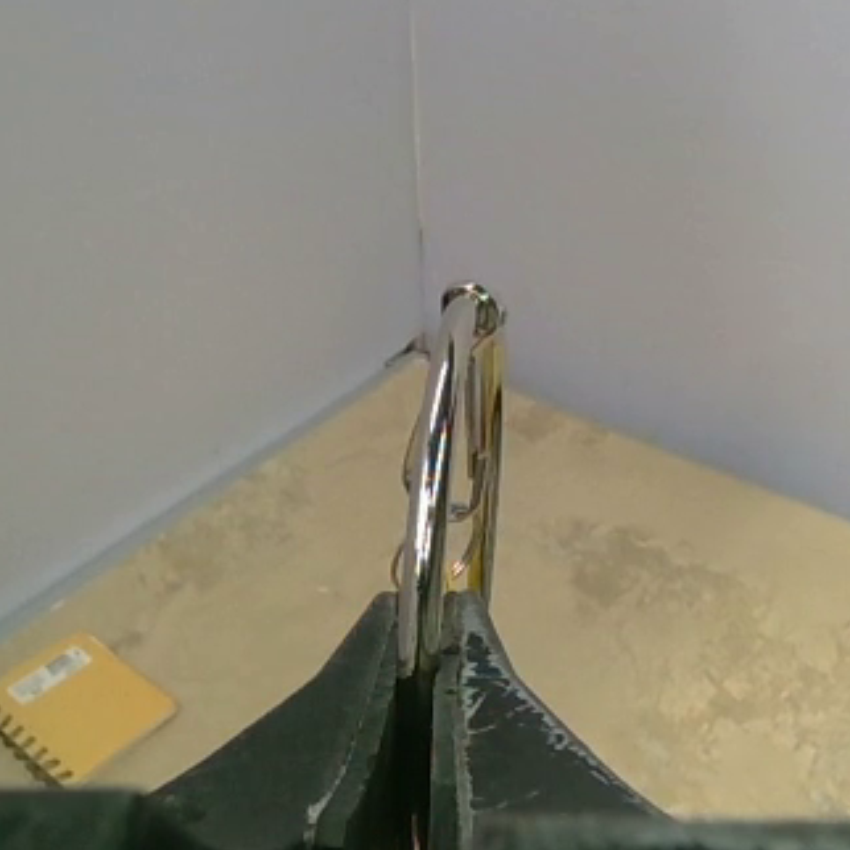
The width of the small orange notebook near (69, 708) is 81 mm.
